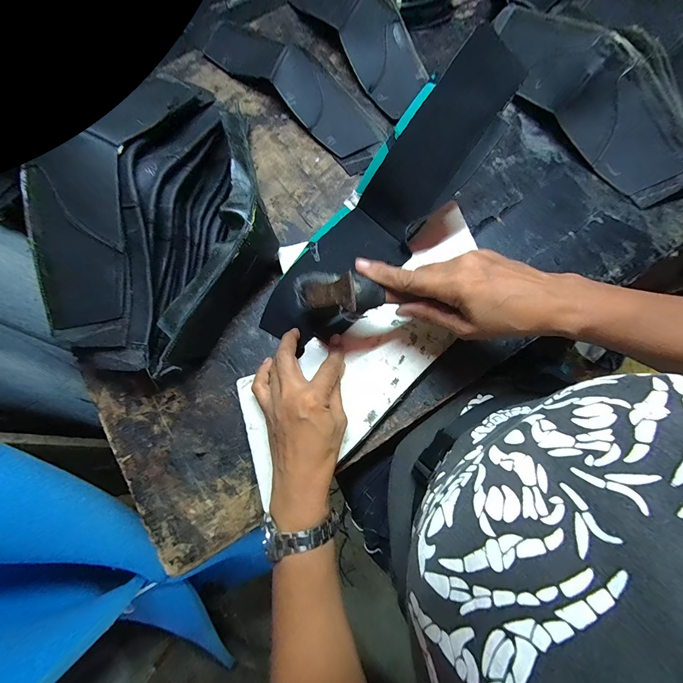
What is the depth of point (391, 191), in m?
0.28
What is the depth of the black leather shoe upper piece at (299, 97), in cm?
40.7
